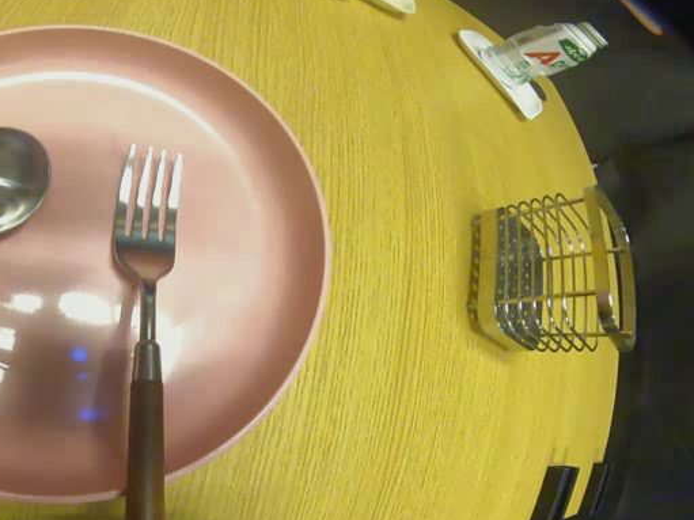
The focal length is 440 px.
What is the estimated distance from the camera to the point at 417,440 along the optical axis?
251 mm

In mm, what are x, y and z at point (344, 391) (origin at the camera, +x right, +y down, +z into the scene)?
(1, 77, 225)

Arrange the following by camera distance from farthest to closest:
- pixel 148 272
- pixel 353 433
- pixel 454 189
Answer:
pixel 454 189 → pixel 353 433 → pixel 148 272

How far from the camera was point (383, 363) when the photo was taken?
246 millimetres

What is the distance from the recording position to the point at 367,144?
28.9 centimetres

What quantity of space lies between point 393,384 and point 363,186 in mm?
133

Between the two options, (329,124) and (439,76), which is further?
(439,76)

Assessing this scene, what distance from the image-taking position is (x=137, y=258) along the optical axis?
0.16 metres

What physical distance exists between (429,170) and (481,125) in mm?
135

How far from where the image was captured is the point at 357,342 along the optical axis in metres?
0.24

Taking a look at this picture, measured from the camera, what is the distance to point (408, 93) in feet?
1.13

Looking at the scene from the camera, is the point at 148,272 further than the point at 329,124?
No

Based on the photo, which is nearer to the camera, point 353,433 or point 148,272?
point 148,272

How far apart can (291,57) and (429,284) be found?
19.1 cm

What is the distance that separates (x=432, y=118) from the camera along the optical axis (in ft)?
1.15

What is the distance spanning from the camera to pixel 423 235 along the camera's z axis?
29.4 centimetres

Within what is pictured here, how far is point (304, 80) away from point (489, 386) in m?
0.26

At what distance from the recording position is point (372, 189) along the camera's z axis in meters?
0.28

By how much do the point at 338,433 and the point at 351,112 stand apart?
0.751 ft

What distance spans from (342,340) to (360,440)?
0.06m

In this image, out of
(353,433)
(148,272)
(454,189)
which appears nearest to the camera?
(148,272)

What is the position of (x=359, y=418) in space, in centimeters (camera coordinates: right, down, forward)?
(1.0, 9.5, 22.7)

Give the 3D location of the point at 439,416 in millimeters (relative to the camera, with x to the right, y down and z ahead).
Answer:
(65, 106, 266)
